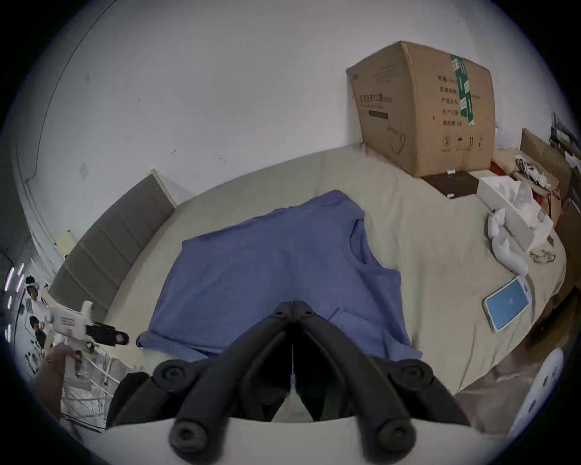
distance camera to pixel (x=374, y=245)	35.2 centimeters.
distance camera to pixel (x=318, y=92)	77.9 centimeters.
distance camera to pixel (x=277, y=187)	75.0 centimeters.
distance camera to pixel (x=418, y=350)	17.2 centimeters.
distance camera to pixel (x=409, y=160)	50.8 centimeters.
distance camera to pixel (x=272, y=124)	90.7 centimeters.
